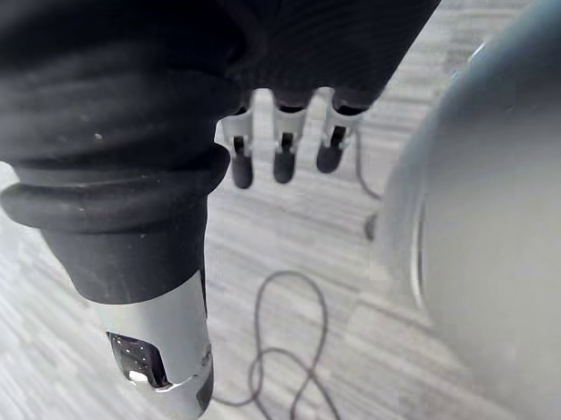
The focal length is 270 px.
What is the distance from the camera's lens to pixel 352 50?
0.075 meters

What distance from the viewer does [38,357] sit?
109.2 centimetres

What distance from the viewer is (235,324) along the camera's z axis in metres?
0.684

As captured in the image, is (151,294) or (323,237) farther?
(323,237)

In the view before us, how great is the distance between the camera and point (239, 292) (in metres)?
0.689

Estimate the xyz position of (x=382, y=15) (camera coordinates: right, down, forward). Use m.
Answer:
(0.027, -0.052, 0.075)

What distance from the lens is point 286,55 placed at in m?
0.064

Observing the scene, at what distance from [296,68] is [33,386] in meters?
1.666

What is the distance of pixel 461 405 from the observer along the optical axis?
46.0 centimetres

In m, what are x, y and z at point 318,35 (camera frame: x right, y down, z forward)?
(0.008, -0.038, 0.061)

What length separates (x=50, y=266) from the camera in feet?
3.624

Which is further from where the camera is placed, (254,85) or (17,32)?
(254,85)

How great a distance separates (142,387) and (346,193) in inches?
21.96

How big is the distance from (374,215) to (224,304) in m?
0.434

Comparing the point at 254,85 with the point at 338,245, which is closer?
the point at 254,85

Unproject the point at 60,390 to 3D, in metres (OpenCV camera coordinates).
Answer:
(-0.841, 0.692, 1.002)

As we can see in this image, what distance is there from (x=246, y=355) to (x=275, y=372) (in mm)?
83

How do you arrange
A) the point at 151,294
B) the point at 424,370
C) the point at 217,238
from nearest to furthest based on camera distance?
the point at 151,294 < the point at 424,370 < the point at 217,238

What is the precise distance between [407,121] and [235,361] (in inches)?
26.38

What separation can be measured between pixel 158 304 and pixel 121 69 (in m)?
0.049

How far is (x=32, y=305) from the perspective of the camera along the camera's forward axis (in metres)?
1.148

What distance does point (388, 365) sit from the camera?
0.519m

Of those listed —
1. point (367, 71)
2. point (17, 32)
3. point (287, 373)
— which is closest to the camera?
point (17, 32)
